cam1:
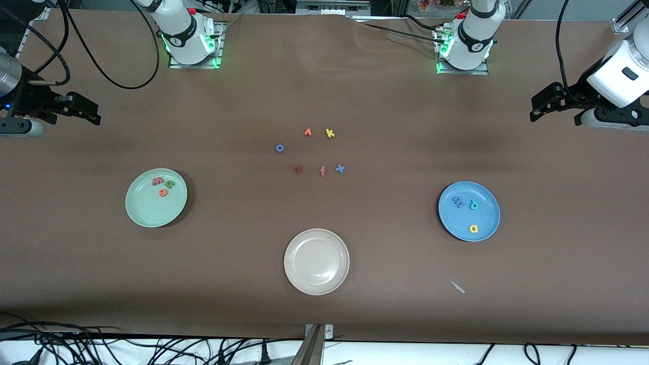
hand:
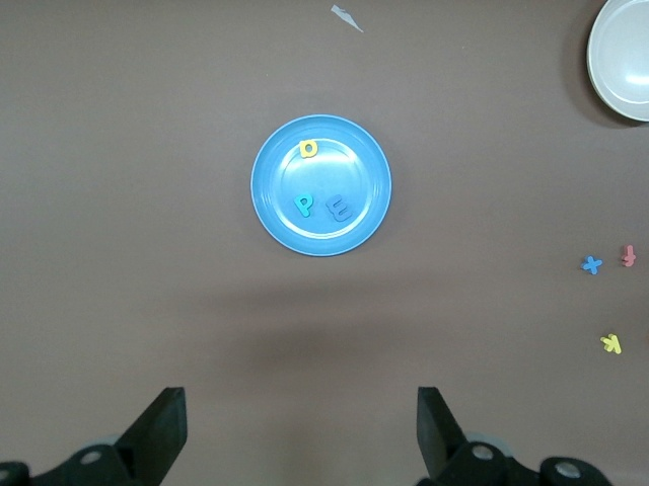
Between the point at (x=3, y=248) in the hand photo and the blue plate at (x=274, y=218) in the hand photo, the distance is 403 mm.
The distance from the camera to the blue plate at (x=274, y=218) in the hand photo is 564 mm.
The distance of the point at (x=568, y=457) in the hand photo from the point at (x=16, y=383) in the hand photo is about 883 mm.
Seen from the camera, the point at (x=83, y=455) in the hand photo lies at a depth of 103 mm.
